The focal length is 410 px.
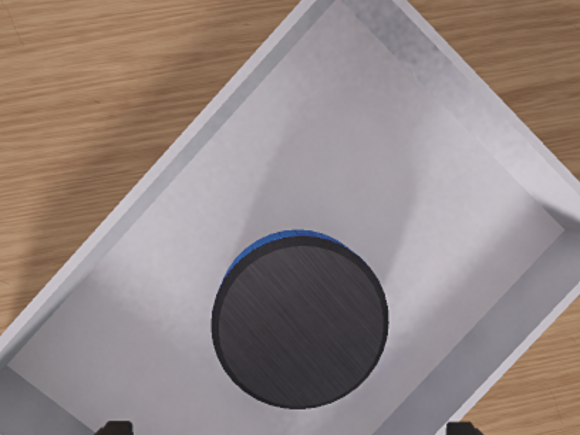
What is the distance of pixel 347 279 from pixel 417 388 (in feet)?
0.307

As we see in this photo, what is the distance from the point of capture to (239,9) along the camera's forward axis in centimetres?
21.3

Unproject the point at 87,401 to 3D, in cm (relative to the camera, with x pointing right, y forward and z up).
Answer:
(-11.0, 22.2, -10.0)

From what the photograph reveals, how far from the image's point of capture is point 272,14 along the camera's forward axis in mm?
214

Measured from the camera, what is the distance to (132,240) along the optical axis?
0.216 meters

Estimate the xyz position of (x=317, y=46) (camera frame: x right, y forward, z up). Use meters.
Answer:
(0.014, 0.214, 0.088)

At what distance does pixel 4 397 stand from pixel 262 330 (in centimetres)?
13.3

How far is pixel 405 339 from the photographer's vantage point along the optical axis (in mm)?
230

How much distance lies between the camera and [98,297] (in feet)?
0.714

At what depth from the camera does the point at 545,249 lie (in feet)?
0.758

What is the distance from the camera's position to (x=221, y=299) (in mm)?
188

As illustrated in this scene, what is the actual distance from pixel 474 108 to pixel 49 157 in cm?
21.5

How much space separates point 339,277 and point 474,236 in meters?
0.091

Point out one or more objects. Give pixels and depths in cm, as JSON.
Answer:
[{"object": "can", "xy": [299, 320], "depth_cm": 19.0}, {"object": "tray", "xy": [343, 169], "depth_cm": 22.0}]

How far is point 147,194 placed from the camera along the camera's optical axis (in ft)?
0.615
